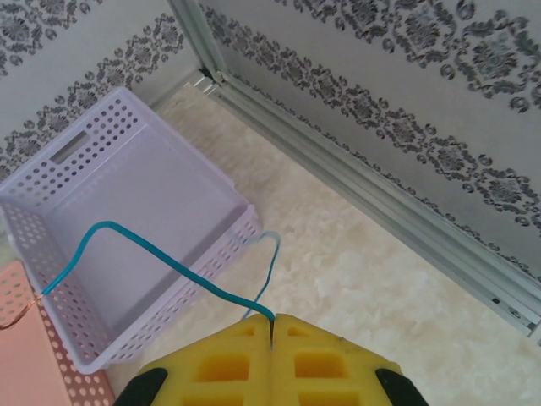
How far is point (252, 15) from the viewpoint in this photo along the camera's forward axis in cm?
44.1

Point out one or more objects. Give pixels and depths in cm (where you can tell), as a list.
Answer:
- blue cable (169, 258)
- lilac basket (169, 314): 39.7 cm

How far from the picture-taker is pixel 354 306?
0.38 meters

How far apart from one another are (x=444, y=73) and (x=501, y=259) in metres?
0.25

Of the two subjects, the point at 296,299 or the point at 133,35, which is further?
the point at 133,35

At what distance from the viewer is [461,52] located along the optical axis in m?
0.25

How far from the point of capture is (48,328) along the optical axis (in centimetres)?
37.2

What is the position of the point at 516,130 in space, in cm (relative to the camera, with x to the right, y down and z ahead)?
(19.6, -6.1, 26.2)

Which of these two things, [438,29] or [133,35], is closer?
[438,29]

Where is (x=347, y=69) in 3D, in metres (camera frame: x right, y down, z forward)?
(0.086, -0.154, 0.372)

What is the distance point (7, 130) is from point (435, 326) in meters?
0.64

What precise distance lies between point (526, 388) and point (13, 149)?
72.5 cm

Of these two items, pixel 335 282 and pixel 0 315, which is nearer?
pixel 335 282

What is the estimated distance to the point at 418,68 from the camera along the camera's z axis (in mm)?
293

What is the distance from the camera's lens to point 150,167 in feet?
1.77

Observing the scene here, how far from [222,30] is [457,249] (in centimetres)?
47.8

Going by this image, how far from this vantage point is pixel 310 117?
0.53m

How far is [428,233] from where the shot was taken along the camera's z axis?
0.41m
